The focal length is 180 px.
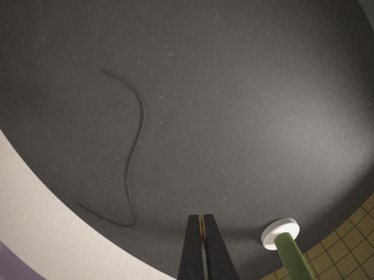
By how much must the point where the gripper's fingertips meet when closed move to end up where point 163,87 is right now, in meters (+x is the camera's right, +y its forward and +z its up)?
(-0.041, 0.136, 0.126)

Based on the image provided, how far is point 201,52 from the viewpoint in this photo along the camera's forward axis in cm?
23.1

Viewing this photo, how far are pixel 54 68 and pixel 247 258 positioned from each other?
58.1 cm

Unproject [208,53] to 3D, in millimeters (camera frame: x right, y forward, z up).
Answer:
(29, 232, 118)

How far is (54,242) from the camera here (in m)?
1.745

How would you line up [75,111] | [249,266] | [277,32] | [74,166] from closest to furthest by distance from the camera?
[277,32], [75,111], [74,166], [249,266]

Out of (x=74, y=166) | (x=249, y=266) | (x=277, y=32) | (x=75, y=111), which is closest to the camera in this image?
(x=277, y=32)

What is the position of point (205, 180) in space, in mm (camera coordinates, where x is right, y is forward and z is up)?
(31, 297, -66)

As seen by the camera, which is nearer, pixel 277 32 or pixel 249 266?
pixel 277 32

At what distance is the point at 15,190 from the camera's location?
4.841 ft

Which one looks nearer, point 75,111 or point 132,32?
point 132,32

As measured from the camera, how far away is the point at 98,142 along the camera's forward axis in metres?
0.275

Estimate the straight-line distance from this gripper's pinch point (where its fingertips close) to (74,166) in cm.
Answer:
27.7

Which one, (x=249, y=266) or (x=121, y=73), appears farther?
(x=249, y=266)

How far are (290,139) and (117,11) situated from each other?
33.7 centimetres

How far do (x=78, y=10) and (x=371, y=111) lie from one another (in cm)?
59.1

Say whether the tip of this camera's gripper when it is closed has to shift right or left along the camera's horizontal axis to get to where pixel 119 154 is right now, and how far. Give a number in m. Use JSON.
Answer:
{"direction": "left", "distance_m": 0.118}

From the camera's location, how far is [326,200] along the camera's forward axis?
324mm

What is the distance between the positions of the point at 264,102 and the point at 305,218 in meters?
0.300

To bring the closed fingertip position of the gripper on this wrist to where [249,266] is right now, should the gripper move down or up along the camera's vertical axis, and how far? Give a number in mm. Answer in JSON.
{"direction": "down", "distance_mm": 286}

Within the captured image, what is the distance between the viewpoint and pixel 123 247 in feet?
1.185

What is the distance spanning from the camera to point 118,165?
28.8cm

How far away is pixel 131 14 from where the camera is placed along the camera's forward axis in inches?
8.29

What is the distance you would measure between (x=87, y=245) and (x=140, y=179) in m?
2.126

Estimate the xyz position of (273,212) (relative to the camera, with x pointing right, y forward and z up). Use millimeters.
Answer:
(176, 326, -147)

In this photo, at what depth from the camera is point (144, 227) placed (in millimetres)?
336

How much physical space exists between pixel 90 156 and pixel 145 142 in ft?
0.349
